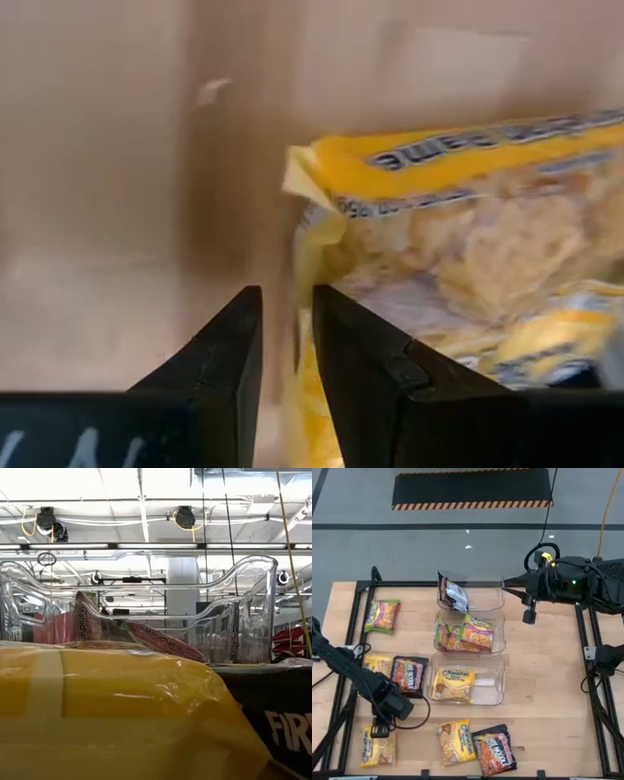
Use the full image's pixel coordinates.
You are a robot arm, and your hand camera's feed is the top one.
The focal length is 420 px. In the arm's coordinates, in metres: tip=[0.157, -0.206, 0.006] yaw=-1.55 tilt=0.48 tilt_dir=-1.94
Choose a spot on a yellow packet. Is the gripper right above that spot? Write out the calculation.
Yellow packet: at (482, 234)
Going straight down, the gripper lands at: (272, 289)
Offset right in the picture ≈ 0.039 m
Offset up in the picture ≈ 0.022 m
Picture right, in the arm's axes = (cos(yaw), sin(yaw)) = (cos(-1.55), sin(-1.55)) = (0.021, -1.000)
Picture up, in the arm's axes = (-sin(yaw), cos(yaw)) = (1.000, 0.021)
Move = offset right × picture right + offset up × picture up = 0.039 × (0.021, -1.000) + 0.022 × (1.000, 0.021) = (0.023, -0.039) m
Target = tip + move = (0.157, -0.206) + (0.023, -0.039) = (0.180, -0.245) m
Distance to move = √(0.023² + (-0.039)²) = 0.045 m
Lined up (within 0.02 m)? 0.045 ≥ 0.02, so no
